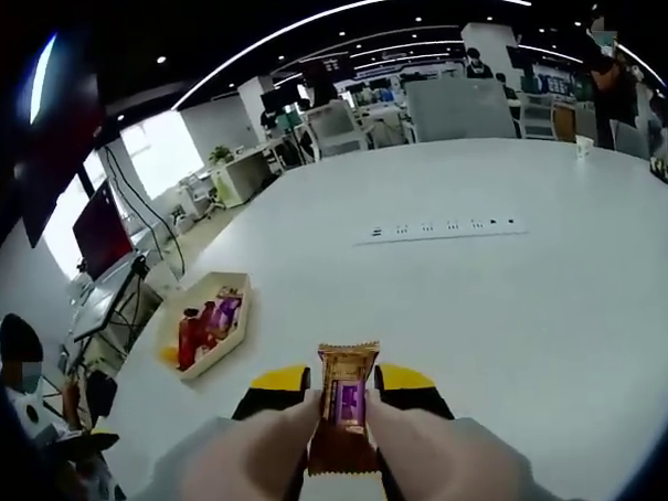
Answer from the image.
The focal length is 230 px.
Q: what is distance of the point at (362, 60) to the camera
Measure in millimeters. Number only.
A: 4579
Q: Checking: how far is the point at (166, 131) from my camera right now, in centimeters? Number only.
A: 358.3
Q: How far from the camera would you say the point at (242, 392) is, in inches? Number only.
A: 8.6
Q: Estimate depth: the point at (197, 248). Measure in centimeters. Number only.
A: 288.7
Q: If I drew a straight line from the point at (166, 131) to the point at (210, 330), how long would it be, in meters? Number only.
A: 5.483
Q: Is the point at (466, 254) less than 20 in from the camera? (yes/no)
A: yes
